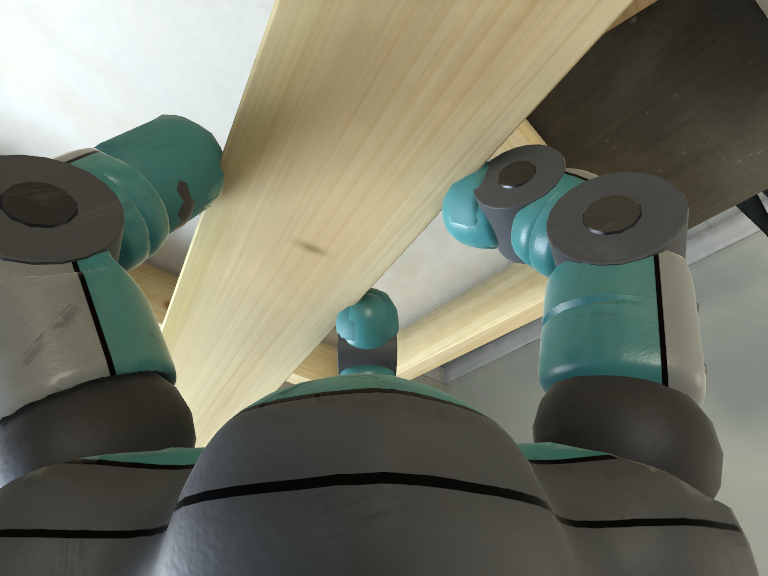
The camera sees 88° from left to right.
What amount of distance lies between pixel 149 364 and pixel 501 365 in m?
2.184

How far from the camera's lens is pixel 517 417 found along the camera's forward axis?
191.2 cm

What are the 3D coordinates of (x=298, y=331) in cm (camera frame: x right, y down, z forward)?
(-3.2, 1.6, 15.2)

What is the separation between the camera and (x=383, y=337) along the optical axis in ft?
0.458

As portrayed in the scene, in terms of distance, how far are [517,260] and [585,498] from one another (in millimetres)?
66

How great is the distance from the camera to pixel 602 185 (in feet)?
0.258

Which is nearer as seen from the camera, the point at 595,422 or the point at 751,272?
the point at 595,422

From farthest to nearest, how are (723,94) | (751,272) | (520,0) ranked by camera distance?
(751,272)
(723,94)
(520,0)

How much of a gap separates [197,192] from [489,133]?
0.068m

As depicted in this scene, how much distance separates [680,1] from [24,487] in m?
0.278

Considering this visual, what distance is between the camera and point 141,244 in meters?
0.078

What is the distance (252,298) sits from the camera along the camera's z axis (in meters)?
0.137

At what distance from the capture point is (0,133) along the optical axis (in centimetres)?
22.6

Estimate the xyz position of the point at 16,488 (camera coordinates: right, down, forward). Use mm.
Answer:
(-40, 22, 44)

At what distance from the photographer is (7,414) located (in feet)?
0.164

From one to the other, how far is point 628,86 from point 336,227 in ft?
0.663

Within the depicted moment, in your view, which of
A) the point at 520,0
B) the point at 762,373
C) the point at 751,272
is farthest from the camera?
the point at 751,272

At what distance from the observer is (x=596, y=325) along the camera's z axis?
63 mm

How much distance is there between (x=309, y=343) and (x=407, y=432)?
0.132 m

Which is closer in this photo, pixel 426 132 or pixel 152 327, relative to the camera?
pixel 152 327

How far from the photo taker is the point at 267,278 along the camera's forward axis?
5.08 inches

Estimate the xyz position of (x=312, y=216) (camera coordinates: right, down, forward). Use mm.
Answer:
(-20, -20, 110)

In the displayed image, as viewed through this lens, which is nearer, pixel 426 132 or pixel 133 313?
pixel 133 313
